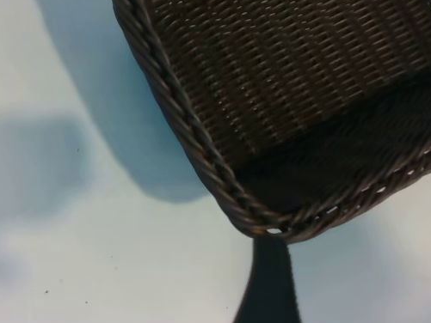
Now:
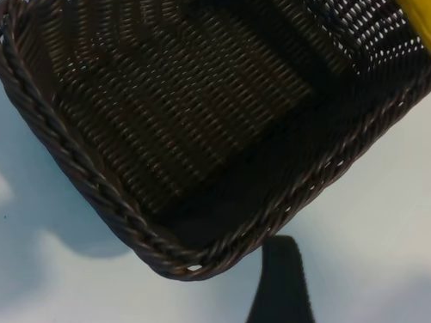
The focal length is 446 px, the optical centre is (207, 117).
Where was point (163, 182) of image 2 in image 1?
[241, 137]
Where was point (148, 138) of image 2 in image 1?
[233, 89]
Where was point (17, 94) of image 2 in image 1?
[127, 20]
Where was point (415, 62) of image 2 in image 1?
out of view
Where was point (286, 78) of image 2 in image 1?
[384, 54]
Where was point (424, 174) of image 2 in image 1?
out of view
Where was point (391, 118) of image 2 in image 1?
out of view
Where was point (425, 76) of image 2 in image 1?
out of view
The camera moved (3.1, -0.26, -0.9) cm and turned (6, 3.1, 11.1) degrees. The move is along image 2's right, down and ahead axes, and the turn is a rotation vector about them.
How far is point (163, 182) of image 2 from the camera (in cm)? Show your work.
In image 1: (241, 137)
Lens distortion: small
Without the rotation = (241, 137) rotated by (-6, -3.1, -11.1) degrees = (225, 179)
Disparity in x = 225 − 163 = 62 px
Pixels from centre = 225 − 207 = 18 px
Depth = (focal length × move right − pixels from centre × move ahead) ÷ disparity = (446 × 3.1 − 18 × (-0.9)) ÷ 62 = (1382.6 − (-16.2)) ÷ 62 = 1398.8 ÷ 62 = 22.6 cm
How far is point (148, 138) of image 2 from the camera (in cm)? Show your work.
In image 1: (233, 89)
Lens distortion: small
Without the rotation = (233, 89) rotated by (-6, -3.1, -11.1) degrees = (208, 133)
Disparity in x = 208 − 148 = 60 px
Pixels from centre = 208 − 207 = 1 px
Depth = (focal length × move right − pixels from centre × move ahead) ÷ disparity = (446 × 3.1 − 1 × (-0.9)) ÷ 60 = (1382.6 − (-0.9)) ÷ 60 = 1383.5 ÷ 60 = 23.1 cm
